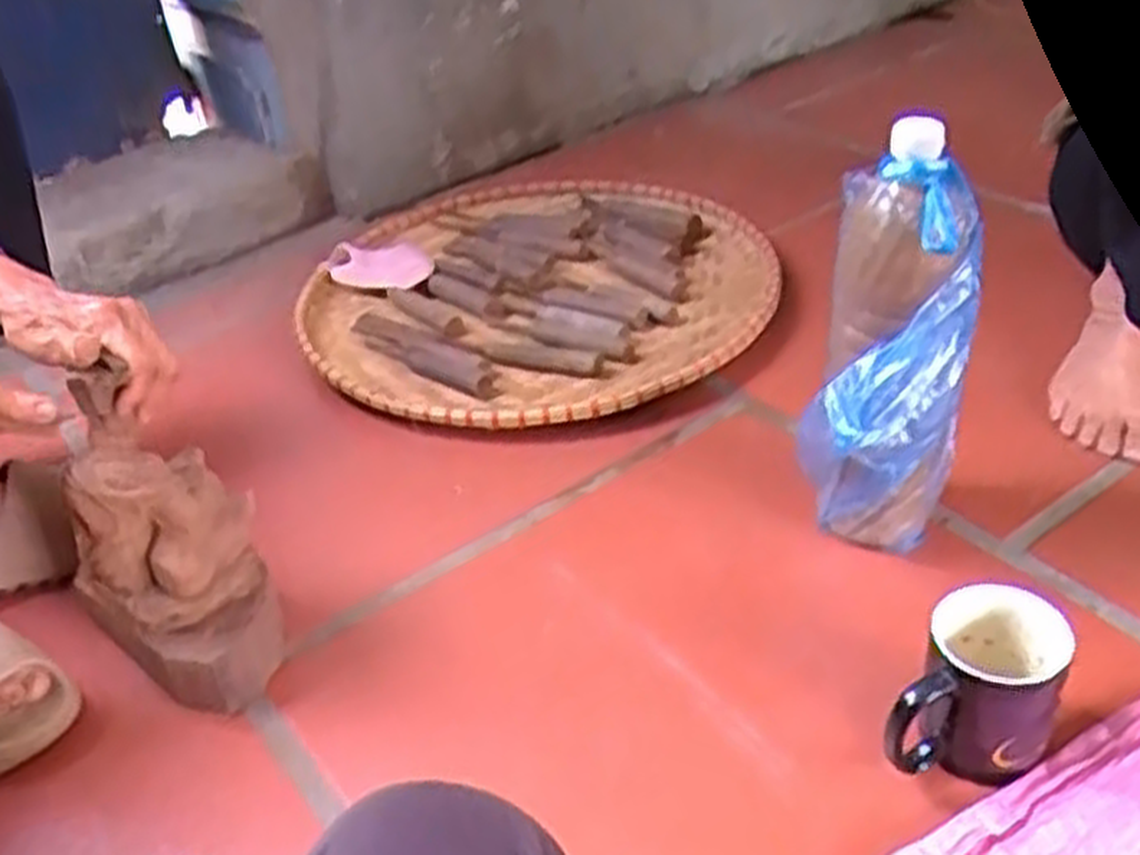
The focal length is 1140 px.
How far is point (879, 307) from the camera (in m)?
0.778
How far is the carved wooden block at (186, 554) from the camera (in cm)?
80.0
